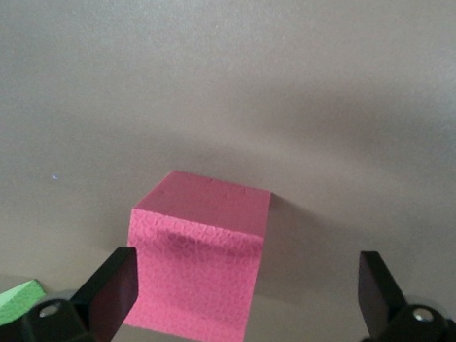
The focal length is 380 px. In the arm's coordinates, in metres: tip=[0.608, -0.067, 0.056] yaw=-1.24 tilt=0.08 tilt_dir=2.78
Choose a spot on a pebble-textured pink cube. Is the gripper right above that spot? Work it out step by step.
Pebble-textured pink cube: pixel (196, 230)
Spot straight below the gripper: (249, 266)
Offset right in the picture ~ -0.023 m
Offset up in the picture ~ 0.017 m
Picture right, in the arm's axes = (cos(yaw), sin(yaw)) = (cos(-1.24), sin(-1.24)) = (0.325, -0.946)
Picture up, in the arm's axes = (-sin(yaw), cos(yaw)) = (0.946, 0.325)
Move = offset right * picture right + offset up * picture up = -0.023 * (0.325, -0.946) + 0.017 * (0.946, 0.325) = (0.009, 0.027) m
New position = tip + move = (0.608, -0.067) + (0.009, 0.027) = (0.617, -0.040) m
Length of the move = sqrt(0.009**2 + 0.027**2) = 0.028 m
Lined up (within 0.02 m)? 0.028 >= 0.02, so no
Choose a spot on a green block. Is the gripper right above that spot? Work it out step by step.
Green block: pixel (4, 308)
Spot straight below the gripper: (249, 266)
Offset right in the picture ~ -0.149 m
Offset up in the picture ~ -0.047 m
Picture right, in the arm's axes = (cos(yaw), sin(yaw)) = (cos(-1.24), sin(-1.24)) = (0.325, -0.946)
Picture up, in the arm's axes = (-sin(yaw), cos(yaw)) = (0.946, 0.325)
Move = offset right * picture right + offset up * picture up = -0.149 * (0.325, -0.946) + (-0.047) * (0.946, 0.325) = (-0.093, 0.126) m
New position = tip + move = (0.608, -0.067) + (-0.093, 0.126) = (0.515, 0.059) m
Length of the move = sqrt((-0.093)**2 + 0.126**2) = 0.157 m
Lined up (within 0.02 m)? 0.157 >= 0.02, so no
